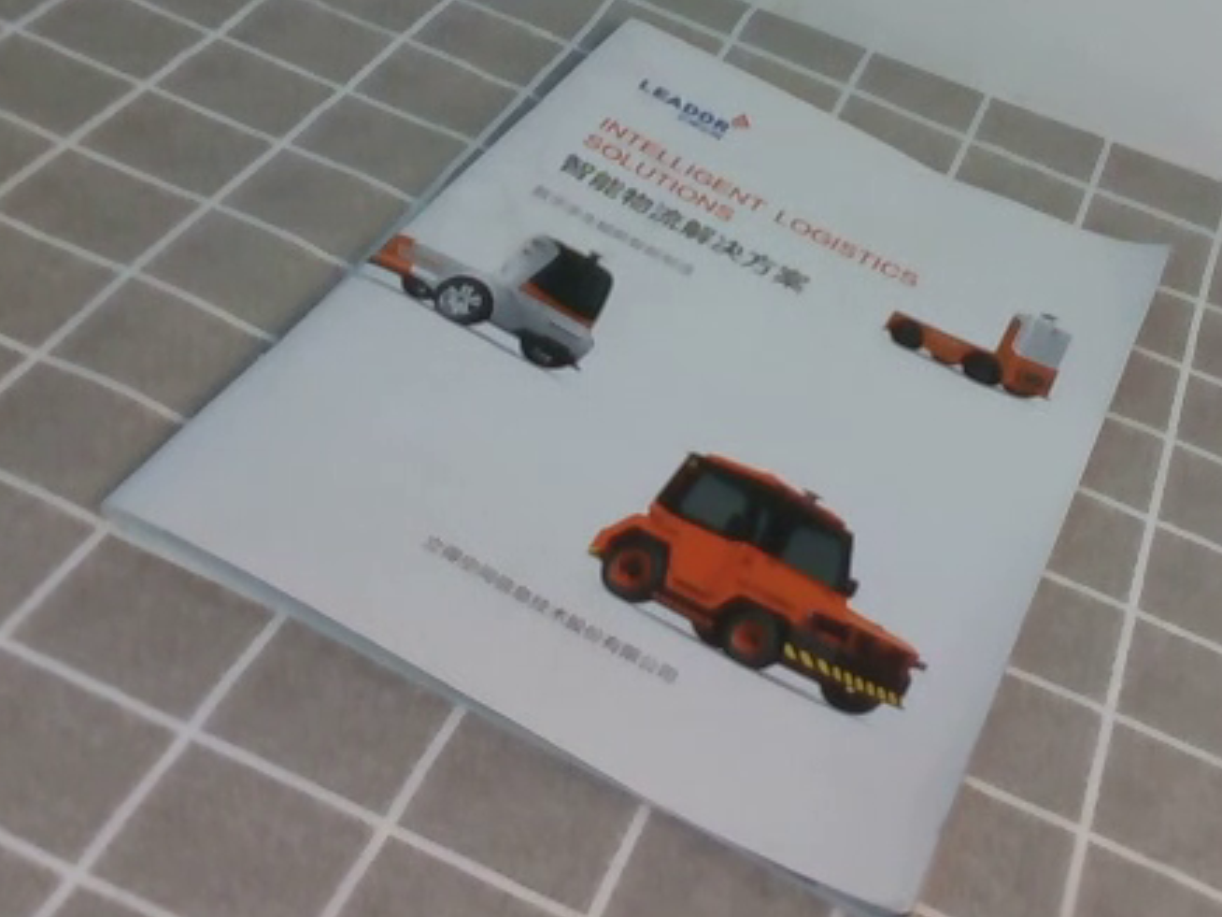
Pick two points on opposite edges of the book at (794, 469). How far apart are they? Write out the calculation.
Real size ≈ 21.9 cm
Edges: (373, 249), (1034, 595)
Apparent size = sqrt((1034 - 373)^2 + (595 - 249)^2) = 746 px
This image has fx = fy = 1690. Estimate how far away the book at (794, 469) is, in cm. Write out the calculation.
Distance from the camera = focal length * real size / apparent size = 1690 * 21.9 / 746 = 49.6 cm
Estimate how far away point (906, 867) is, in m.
0.40
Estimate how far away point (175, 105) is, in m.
0.55
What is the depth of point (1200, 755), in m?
0.45
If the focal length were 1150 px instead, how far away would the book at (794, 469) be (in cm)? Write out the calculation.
Distance from the camera = focal length * real size / apparent size = 1150 * 21.9 / 746 = 33.8 cm
